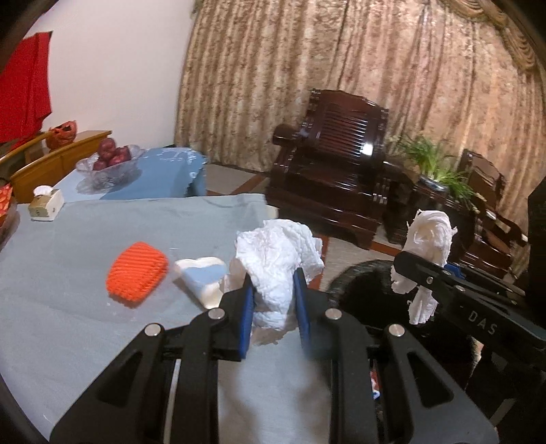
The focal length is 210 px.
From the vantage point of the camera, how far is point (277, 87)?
5.790 ft

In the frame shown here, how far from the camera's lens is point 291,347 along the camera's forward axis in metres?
0.24

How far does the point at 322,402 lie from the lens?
174 millimetres

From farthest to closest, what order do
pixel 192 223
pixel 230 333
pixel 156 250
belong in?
pixel 192 223 > pixel 156 250 > pixel 230 333

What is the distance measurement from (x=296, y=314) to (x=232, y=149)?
2303 millimetres

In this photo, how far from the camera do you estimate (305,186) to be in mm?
1288

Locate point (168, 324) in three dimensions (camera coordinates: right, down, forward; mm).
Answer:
(-144, 136, 234)

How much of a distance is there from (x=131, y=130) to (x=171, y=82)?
0.76m

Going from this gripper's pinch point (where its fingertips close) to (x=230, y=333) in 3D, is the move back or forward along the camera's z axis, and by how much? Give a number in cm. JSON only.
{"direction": "back", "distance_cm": 6.1}

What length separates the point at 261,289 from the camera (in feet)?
0.34

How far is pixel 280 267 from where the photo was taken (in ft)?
0.38

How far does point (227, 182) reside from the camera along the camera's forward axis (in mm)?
1883

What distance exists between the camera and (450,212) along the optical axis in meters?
1.25

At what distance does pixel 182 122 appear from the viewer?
2.16 metres

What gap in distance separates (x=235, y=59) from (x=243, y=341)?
2.41m

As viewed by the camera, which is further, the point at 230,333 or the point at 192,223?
the point at 192,223

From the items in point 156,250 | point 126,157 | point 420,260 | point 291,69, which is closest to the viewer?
point 420,260

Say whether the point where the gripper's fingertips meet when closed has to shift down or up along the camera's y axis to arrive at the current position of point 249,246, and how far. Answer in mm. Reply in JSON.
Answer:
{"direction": "up", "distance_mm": 22}

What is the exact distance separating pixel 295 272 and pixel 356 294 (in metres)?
0.29

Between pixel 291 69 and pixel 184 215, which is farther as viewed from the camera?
pixel 291 69

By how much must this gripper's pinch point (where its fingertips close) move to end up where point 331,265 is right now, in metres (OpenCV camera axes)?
(0.325, 0.198, 1.016)

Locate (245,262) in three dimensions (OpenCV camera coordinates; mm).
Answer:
(-16, 21, 114)

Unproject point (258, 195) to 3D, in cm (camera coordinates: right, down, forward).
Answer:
(-3.9, -7.0, 52.1)

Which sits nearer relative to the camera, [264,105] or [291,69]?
[291,69]

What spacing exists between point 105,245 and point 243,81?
6.912ft

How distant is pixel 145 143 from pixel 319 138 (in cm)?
177.1

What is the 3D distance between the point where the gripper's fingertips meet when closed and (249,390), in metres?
0.17
